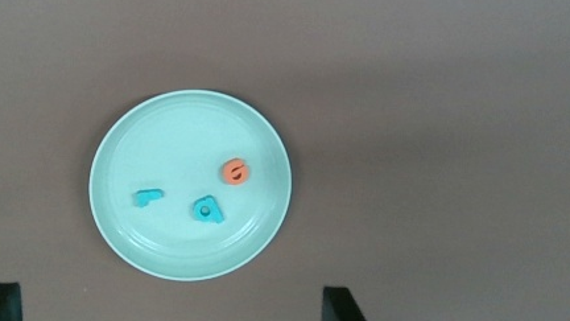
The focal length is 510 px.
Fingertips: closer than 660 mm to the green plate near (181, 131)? Yes.
